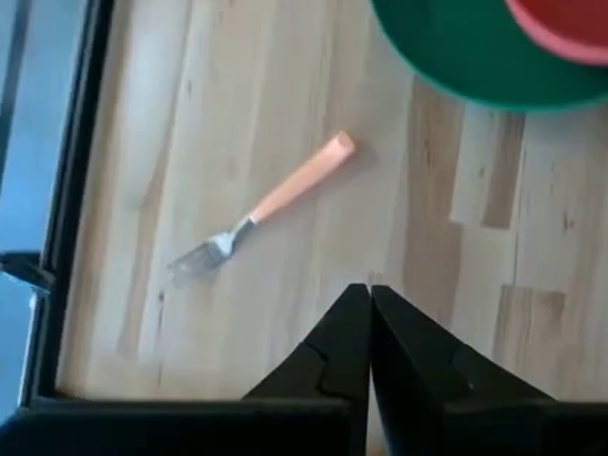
[request] I need to know which of the surface at x=429, y=62 and the surface at x=20, y=159 is farther from the camera.
[reply] the surface at x=20, y=159
[request] Compute the depth difference, the surface at x=29, y=377 minus the surface at x=598, y=349.
[reply] 16.9 centimeters
[request] From where this photo was taken, how far away is the surface at x=297, y=214?
[reply] 40.1 centimeters
